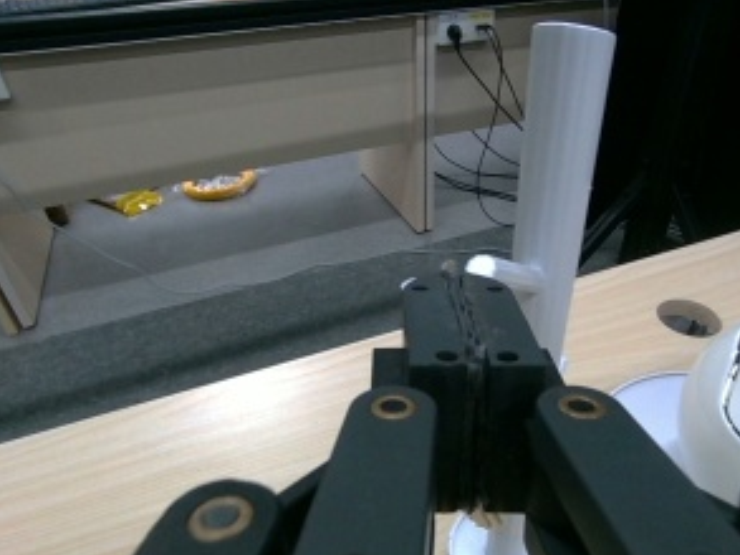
<question>Does point 652,177 sit beyond the 90cm mark from the camera?</question>
<answer>Yep.</answer>
<question>Measure the straight-line distance from point 11,316 to point 695,129.</question>
<answer>183cm.</answer>
<question>Is point 56,34 more than 160cm from where the picture was taken?</question>
<answer>Nope.</answer>
<question>Compare the depth of point 256,349 and point 453,172; which is closer to the camera?</question>
<answer>Point 256,349.</answer>
